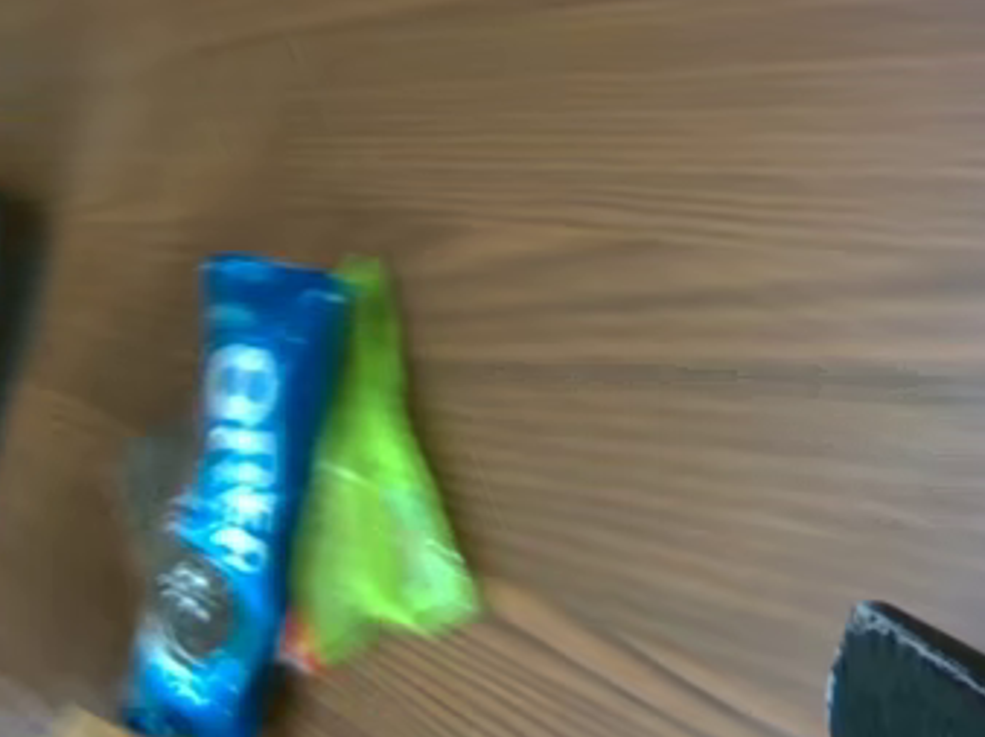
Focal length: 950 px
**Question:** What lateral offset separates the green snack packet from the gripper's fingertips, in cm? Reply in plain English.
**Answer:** 0.3 cm to the right.

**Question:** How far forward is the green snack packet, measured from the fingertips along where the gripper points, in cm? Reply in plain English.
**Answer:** 18.9 cm more.

